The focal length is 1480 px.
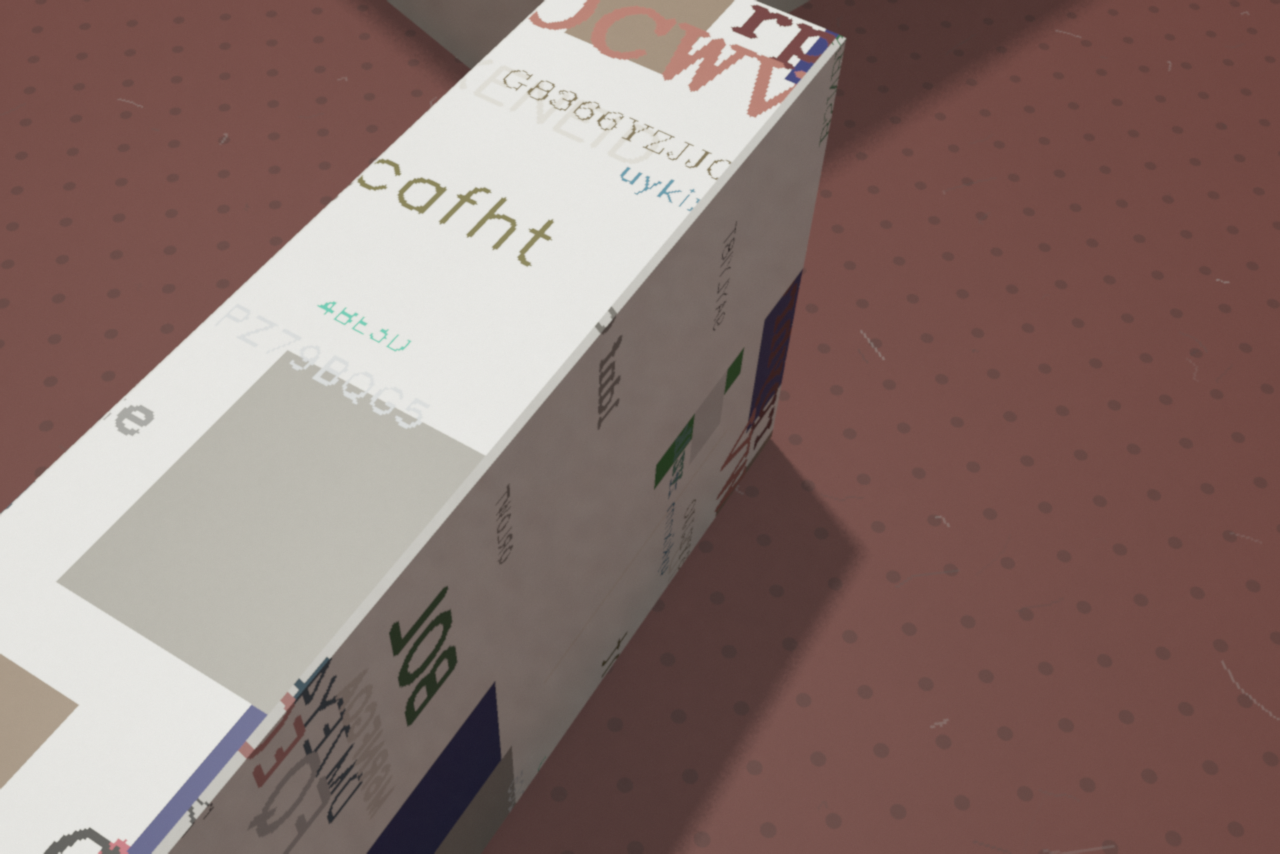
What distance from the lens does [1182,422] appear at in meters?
0.28

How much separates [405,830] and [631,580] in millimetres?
58

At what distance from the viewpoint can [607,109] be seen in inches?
7.36

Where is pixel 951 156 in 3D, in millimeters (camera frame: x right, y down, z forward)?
(67, -58, 318)

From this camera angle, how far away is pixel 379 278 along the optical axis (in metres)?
0.17

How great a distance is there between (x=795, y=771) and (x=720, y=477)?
0.163 ft

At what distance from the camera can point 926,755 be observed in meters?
0.23

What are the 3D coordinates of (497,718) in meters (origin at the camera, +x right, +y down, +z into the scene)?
(-0.019, 0.039, 0.197)

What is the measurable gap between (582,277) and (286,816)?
67 mm

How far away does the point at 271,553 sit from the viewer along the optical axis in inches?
5.74

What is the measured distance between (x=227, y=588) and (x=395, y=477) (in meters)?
0.02

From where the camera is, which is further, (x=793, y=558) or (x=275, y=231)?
(x=275, y=231)

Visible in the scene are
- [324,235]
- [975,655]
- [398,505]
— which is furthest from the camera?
[975,655]

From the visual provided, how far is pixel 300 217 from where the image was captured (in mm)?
300

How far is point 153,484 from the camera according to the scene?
15.0 cm

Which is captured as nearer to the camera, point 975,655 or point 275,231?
point 975,655

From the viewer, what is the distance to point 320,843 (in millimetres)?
160

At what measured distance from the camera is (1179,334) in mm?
290

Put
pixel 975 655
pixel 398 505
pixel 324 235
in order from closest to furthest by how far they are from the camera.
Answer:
pixel 398 505 < pixel 324 235 < pixel 975 655

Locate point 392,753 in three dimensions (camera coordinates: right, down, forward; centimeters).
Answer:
(-2.8, 3.7, 16.7)

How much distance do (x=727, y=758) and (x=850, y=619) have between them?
0.03m

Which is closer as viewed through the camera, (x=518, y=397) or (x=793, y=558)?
(x=518, y=397)

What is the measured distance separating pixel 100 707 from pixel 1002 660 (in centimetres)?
15.6
